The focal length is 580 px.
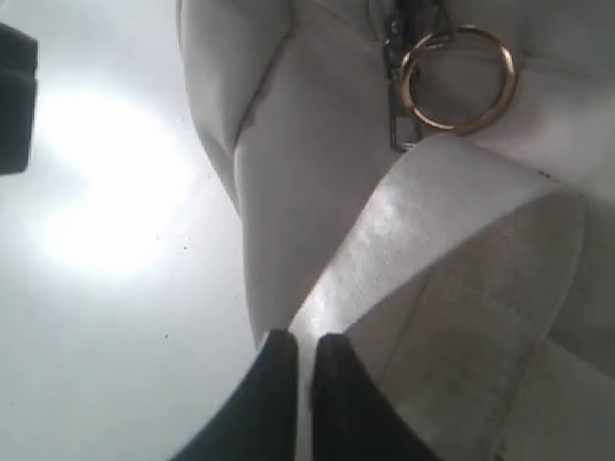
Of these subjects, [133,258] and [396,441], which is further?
[133,258]

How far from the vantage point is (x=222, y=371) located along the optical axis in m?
0.296

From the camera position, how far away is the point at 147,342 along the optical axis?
342mm

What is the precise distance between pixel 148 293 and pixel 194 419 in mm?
95

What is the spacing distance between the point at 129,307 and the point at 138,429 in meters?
0.079

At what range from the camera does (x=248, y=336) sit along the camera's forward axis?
295mm

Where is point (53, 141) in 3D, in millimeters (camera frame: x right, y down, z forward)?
(-230, -81, 530)

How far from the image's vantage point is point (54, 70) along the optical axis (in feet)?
1.958

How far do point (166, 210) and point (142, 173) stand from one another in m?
0.053

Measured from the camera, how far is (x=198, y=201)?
14.43 inches

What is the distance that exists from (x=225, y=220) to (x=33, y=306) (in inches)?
7.54

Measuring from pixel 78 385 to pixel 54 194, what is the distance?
0.618 ft

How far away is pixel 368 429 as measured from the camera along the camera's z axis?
0.268 ft

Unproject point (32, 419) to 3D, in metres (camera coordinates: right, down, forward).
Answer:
(-0.177, 0.121, 0.380)

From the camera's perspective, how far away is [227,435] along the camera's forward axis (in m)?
0.078

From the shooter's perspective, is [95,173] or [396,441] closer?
[396,441]

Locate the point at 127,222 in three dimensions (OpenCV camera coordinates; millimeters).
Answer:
(-125, -5, 406)

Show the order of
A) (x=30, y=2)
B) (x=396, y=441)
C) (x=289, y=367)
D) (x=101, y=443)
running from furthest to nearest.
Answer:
(x=30, y=2) > (x=101, y=443) > (x=289, y=367) > (x=396, y=441)

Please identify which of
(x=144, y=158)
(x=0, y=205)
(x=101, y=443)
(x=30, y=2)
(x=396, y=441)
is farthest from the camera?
(x=30, y=2)

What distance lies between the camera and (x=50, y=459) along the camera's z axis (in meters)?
0.353

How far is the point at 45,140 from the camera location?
542 mm

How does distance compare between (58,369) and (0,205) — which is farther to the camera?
(0,205)

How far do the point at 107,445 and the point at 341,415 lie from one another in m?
0.283
